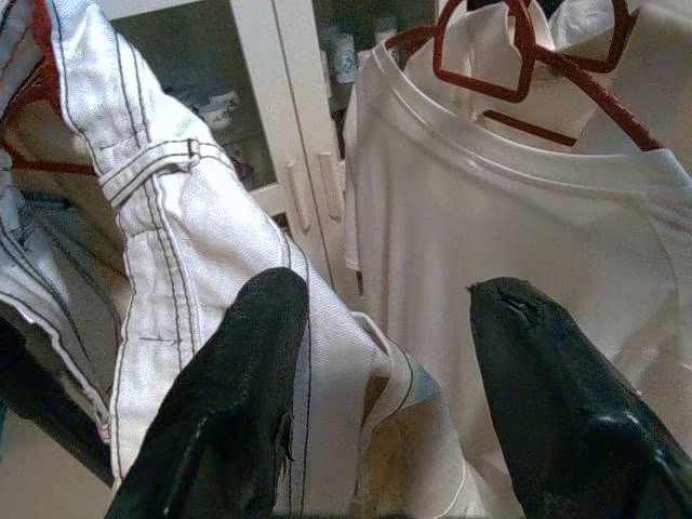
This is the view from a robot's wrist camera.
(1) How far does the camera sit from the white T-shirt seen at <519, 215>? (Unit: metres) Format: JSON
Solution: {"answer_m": 0.307}
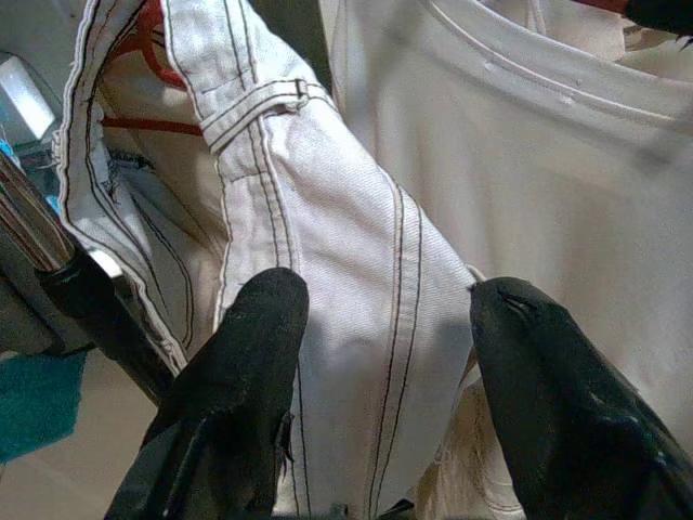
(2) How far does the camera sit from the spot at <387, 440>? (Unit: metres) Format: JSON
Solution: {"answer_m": 0.145}
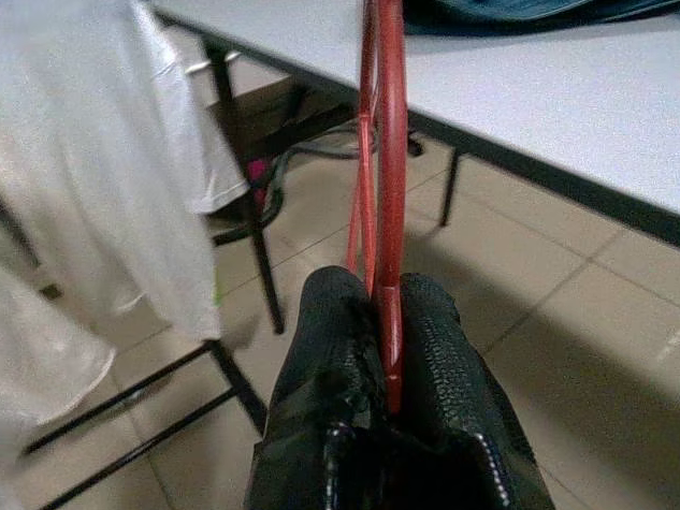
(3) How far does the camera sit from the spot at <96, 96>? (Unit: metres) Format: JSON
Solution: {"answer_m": 0.472}
